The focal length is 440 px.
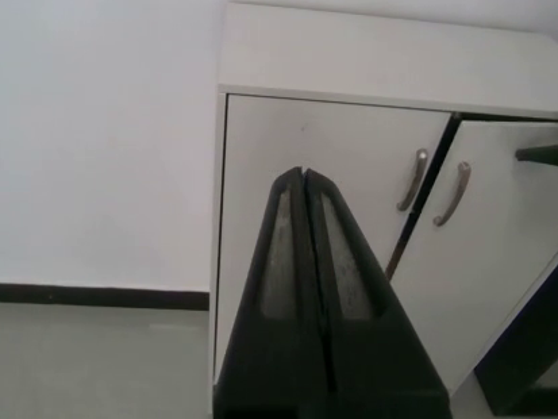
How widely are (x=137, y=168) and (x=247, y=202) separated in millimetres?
350

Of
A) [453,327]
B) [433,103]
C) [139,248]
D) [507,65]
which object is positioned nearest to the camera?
[433,103]

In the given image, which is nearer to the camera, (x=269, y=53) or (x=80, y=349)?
(x=269, y=53)

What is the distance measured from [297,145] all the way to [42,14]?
1.381 ft

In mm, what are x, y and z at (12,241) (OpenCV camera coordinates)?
(-521, 62, 843)

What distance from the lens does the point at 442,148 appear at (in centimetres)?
46.1

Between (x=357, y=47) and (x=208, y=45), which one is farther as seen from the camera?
(x=208, y=45)

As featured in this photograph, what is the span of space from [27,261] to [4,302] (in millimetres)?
147

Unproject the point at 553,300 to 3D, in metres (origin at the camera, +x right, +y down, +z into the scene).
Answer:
(0.469, 0.156, 0.767)

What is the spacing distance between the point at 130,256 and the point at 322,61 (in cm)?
60.6

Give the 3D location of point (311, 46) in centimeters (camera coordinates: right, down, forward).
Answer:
(3.5, -18.0, 48.5)

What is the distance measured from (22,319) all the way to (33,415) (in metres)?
0.21

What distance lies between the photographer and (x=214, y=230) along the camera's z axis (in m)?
0.50

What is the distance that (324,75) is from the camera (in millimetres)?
431

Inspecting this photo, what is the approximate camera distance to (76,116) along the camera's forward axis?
0.68 metres

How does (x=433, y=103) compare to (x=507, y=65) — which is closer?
(x=433, y=103)

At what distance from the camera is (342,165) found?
45.7cm

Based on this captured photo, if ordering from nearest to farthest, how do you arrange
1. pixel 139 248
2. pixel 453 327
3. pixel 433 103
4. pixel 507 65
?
pixel 433 103
pixel 507 65
pixel 453 327
pixel 139 248

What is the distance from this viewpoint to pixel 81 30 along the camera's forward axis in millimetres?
598

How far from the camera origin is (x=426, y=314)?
66.1 cm

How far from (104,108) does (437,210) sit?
506 millimetres

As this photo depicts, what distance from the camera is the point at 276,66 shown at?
1.410 ft

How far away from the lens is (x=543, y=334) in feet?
2.58
